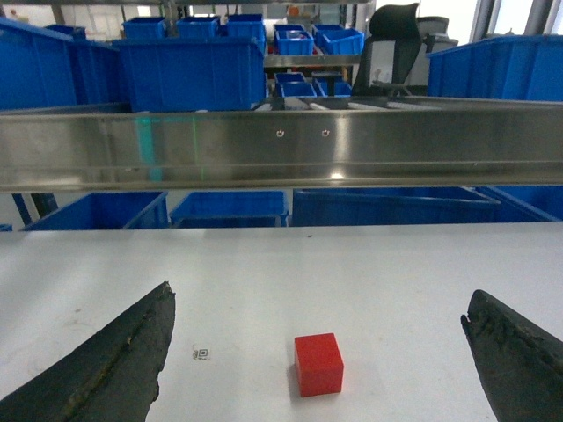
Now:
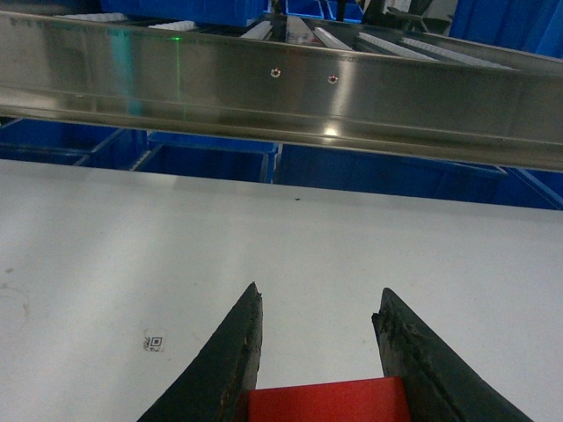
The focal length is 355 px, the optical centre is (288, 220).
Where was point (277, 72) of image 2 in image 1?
[281, 133]
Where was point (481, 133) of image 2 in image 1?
[455, 161]
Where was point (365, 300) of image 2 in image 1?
[377, 307]
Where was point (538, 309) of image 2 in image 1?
[536, 302]
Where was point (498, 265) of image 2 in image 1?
[494, 271]
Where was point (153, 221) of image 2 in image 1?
[190, 264]
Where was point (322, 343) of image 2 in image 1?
[344, 342]
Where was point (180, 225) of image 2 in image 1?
[213, 265]
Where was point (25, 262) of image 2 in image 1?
[89, 303]
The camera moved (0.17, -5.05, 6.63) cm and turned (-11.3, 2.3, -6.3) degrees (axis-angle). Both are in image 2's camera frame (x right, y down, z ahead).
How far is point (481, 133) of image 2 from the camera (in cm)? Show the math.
Same point in image 1: (455, 161)
Lens distortion: small
With the camera's turn undone = (455, 161) rotated by (11.3, -2.3, 6.3) degrees = (455, 107)
Shift in x = 455 - 481 = -26 px
Pixels from centre = 455 - 288 = 167 px
Depth = (focal length * move right - pixels from centre * move ahead) / shift = (355 * 0.17 - 167 * 6.63) / (-26) = (60.35 - 1107.21) / (-26) = -1046.86 / (-26) = 40.3 cm
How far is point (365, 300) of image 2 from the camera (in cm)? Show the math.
Same point in image 1: (377, 307)
Lens distortion: small
With the camera's turn undone = (377, 307) rotated by (11.3, -2.3, 6.3) degrees = (354, 243)
Shift in y = 243 - 300 = -57 px
Pixels from centre = 243 - 220 = 23 px
Depth = (focal length * move down - pixels from centre * move ahead) / shift = (355 * (-5.05) - 23 * 6.63) / (-57) = (-1792.75 - 152.49) / (-57) = -1945.24 / (-57) = 34.1 cm
